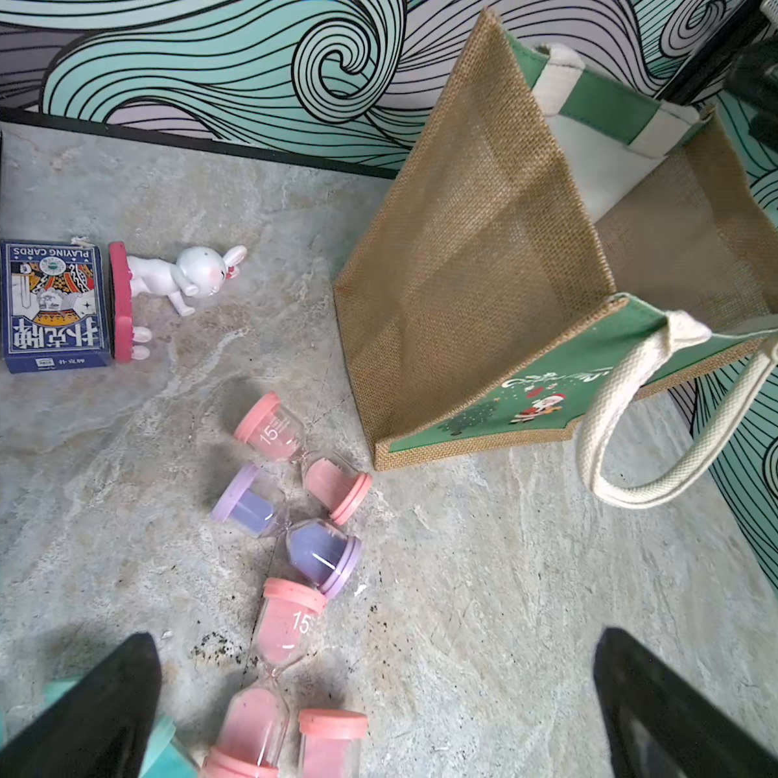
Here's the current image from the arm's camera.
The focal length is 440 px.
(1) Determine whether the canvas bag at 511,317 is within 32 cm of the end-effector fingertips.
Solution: yep
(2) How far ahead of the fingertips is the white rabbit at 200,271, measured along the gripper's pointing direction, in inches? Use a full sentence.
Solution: Looking down the gripper's axis, the fingertips are behind the white rabbit at 200,271 by 11.2 in.
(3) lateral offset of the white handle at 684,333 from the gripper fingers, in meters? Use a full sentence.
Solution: The lateral move that lines the hand up with the white handle at 684,333 is 0.149 m to the right.
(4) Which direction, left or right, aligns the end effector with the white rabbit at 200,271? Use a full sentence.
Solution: The white rabbit at 200,271 is positioned to the gripper's left.
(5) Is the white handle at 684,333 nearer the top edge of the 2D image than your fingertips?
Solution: Yep.
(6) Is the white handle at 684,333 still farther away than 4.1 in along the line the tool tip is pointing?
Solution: yep
